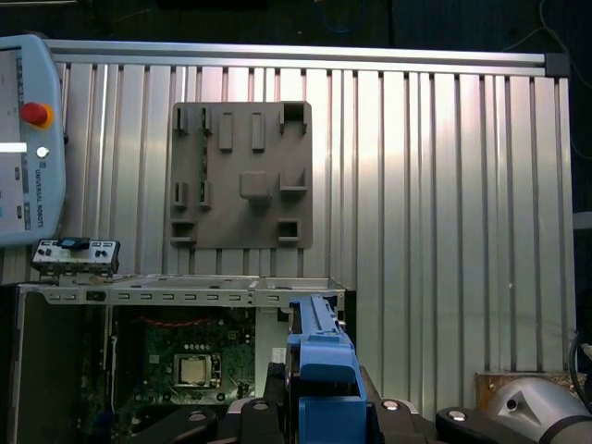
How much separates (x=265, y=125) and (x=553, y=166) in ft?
1.467

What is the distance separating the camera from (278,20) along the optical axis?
1397 mm

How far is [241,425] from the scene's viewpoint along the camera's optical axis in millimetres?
99

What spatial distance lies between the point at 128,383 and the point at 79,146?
13.64 inches

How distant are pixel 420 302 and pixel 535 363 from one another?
0.637 feet

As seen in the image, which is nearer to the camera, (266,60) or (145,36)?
(266,60)

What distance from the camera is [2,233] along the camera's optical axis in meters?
0.494

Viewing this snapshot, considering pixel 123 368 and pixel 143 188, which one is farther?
pixel 143 188

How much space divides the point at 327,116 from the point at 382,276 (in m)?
0.254

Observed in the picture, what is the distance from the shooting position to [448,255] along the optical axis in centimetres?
54.6

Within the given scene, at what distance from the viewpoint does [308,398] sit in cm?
11.4

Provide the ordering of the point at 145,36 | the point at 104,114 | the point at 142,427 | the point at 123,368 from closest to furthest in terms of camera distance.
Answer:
the point at 123,368
the point at 142,427
the point at 104,114
the point at 145,36

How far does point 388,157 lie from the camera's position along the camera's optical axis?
1.815 ft

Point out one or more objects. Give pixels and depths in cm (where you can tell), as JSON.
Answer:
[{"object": "disk", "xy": [321, 366], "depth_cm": 11.4}, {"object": "teach pendant", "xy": [28, 140], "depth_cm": 49.9}, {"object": "open computer case", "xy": [55, 305]}]

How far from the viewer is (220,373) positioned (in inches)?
19.82

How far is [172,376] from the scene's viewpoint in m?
0.501

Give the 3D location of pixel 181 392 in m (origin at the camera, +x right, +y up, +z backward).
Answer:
(-0.158, -0.229, -0.501)

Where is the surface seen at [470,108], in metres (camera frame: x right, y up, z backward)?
(0.269, 0.183, -0.562)
